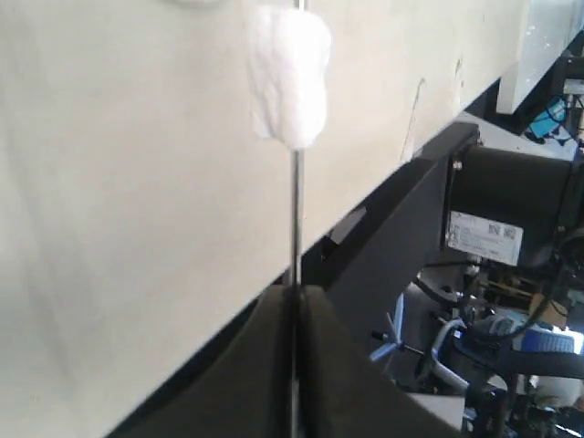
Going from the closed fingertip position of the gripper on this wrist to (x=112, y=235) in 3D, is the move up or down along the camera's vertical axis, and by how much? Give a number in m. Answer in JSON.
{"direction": "up", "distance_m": 0.020}

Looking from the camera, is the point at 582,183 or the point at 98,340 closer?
the point at 98,340

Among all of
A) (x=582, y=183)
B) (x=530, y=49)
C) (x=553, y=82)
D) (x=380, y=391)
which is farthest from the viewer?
(x=553, y=82)

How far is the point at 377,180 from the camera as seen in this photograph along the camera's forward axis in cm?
32.4

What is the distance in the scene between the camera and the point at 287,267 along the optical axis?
0.243m

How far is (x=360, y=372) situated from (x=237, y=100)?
0.133m

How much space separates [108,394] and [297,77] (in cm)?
13.1

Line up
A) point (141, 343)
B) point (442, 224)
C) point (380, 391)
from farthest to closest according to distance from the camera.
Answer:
point (442, 224) → point (141, 343) → point (380, 391)

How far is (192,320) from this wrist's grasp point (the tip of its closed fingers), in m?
0.082

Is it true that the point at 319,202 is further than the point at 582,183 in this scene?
No

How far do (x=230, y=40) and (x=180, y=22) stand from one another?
2.6 cm

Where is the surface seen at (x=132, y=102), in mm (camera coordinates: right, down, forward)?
(-50, -31, 144)

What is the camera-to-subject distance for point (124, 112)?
14.2 cm

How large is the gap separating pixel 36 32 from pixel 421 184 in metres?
0.304

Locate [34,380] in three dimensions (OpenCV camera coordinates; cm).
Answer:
(-7.6, 5.4, 13.5)

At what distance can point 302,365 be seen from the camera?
0.094 meters

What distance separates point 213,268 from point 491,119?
1.418 metres

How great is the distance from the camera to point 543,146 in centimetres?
145.7

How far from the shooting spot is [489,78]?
1.828ft

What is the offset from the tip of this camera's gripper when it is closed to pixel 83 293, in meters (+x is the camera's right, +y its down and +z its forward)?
(-0.067, -0.002, 0.024)

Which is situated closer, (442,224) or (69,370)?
(69,370)

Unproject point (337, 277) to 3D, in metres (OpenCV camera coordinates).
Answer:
(0.037, 0.063, 0.356)

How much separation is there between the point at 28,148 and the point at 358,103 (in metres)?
0.196

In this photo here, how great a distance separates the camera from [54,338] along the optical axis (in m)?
0.138

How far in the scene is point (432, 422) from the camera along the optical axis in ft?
0.205

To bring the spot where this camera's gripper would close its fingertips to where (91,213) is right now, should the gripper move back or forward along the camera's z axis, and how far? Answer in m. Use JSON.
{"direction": "forward", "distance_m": 0.020}

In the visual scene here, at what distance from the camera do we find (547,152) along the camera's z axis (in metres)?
1.461
